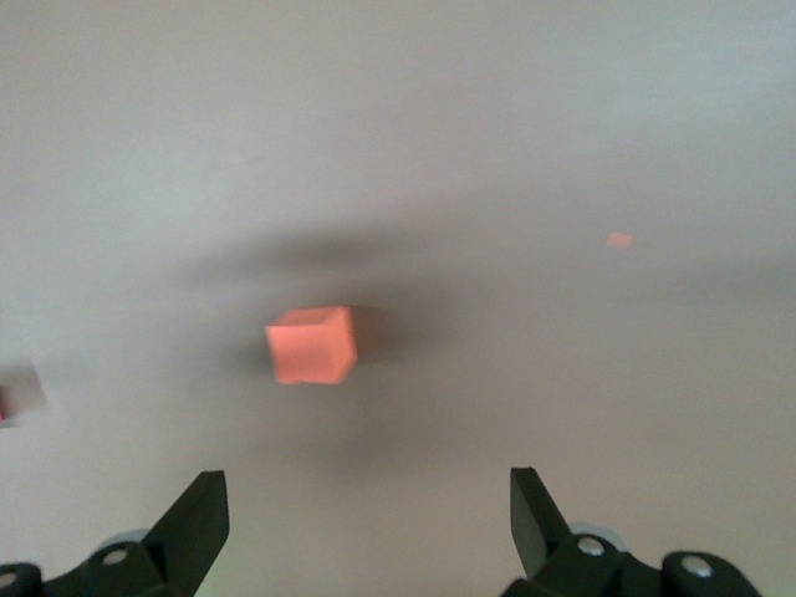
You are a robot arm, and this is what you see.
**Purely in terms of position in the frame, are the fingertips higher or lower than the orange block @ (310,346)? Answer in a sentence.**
The fingertips are lower in the frame.

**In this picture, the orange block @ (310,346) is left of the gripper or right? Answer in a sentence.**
Measured against the claw, the orange block @ (310,346) lies left.

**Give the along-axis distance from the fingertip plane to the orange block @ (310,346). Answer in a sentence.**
The fingertips would draw even with the orange block @ (310,346) after a forward move of 26.4 cm.

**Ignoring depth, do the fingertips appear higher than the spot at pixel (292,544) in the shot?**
Yes.

